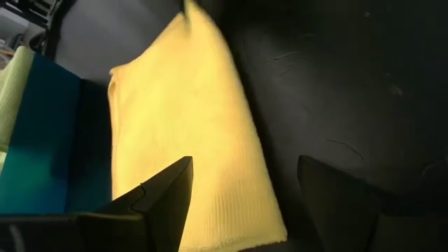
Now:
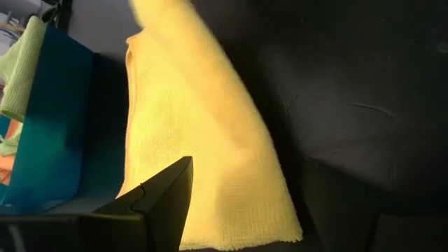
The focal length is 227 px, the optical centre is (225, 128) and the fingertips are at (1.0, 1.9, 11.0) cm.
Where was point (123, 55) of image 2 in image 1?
[106, 85]
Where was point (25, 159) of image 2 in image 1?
[7, 190]
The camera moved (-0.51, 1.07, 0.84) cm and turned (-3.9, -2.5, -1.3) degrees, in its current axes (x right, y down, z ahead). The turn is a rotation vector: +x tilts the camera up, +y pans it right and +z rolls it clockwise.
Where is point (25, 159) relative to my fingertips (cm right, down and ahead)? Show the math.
Match in image 1: (7, 190)
Lens distortion: small
Without the rotation = (7, 190) rotated by (3.9, 2.5, 1.3) degrees = (27, 167)
Disparity in y = 167 - 159 = 8 px, too small to triangulate
Estimated depth ≈ 24.7 cm
Right of the camera ≈ -22.1 cm
Down from the camera ≈ 3.5 cm
From the fingertips = (right, down, depth) - fingertips = (-22.1, 3.5, 24.7) - (1.0, 1.9, 11.0) = (-23.1, 1.6, 13.7) cm
Is that point where the fingertips would close? no
